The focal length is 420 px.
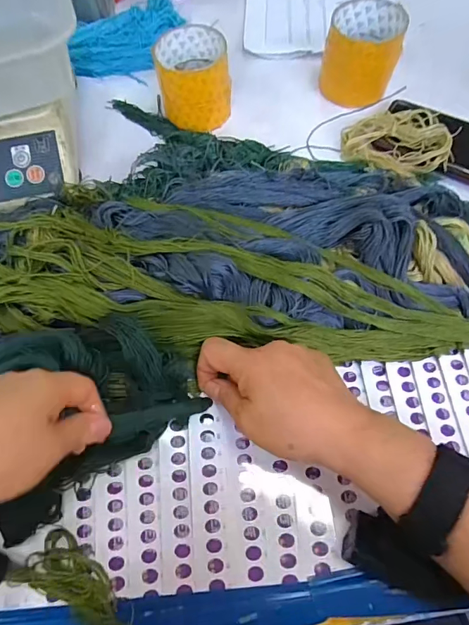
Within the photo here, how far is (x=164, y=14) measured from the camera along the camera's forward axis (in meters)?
0.573

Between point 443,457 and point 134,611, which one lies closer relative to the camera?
point 443,457

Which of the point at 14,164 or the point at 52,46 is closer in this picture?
the point at 52,46

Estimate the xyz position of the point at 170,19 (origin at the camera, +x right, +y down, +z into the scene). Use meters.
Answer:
(-0.087, -0.395, 0.568)

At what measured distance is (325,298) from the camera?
35.0 cm

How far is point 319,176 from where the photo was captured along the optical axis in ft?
1.375

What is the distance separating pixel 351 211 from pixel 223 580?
31.2 cm

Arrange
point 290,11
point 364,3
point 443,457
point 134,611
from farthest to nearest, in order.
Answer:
1. point 290,11
2. point 364,3
3. point 134,611
4. point 443,457

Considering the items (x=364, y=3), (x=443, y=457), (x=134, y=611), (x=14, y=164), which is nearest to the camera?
(x=443, y=457)

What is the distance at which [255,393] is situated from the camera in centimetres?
29.4

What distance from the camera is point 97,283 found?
33.6 centimetres

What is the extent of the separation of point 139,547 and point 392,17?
59.4 centimetres

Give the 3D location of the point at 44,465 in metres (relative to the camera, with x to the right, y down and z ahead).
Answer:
(-0.118, 0.095, 0.257)

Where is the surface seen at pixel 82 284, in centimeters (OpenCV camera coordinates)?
(-12.2, -2.2, 33.4)

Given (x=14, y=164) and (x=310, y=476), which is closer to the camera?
(x=310, y=476)

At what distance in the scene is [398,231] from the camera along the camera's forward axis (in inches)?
14.13

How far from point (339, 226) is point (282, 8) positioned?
437 mm

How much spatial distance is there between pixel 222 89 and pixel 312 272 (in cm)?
26.2

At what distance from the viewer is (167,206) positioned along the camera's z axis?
0.400 meters

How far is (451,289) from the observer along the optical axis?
1.222ft

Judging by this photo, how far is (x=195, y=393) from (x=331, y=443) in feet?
0.400

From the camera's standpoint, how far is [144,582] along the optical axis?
0.308 m

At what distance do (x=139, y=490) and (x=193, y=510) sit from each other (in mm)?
46
